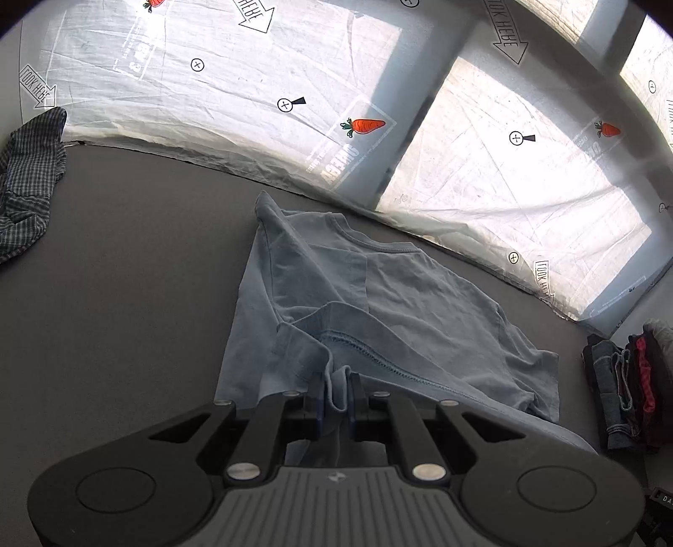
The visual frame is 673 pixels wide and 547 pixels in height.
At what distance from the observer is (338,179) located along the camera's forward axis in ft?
1.829

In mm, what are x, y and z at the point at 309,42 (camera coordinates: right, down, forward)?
(-41, -417, 362)

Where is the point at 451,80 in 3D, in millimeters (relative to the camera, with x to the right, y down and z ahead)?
(183, -359, 375)

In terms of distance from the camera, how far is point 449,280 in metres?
0.519

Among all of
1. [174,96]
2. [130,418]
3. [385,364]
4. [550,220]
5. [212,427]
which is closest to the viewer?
[212,427]

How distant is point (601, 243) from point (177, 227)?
0.869m

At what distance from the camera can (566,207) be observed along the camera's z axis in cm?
49.9

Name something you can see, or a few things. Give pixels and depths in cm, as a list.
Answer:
- grey table (126, 274): 31.7 cm
- pale blue T-shirt (378, 294): 43.6 cm

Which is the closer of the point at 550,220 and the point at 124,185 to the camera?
the point at 124,185

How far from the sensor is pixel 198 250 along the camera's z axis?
0.381 m

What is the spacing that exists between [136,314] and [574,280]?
0.896m

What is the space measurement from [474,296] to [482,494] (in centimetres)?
51.7

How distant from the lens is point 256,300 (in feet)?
1.084

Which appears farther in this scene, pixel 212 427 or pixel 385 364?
pixel 385 364

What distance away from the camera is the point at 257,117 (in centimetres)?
47.9

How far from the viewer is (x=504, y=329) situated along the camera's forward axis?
479 millimetres

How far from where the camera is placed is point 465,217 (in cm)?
56.8

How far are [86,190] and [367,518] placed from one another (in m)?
0.592
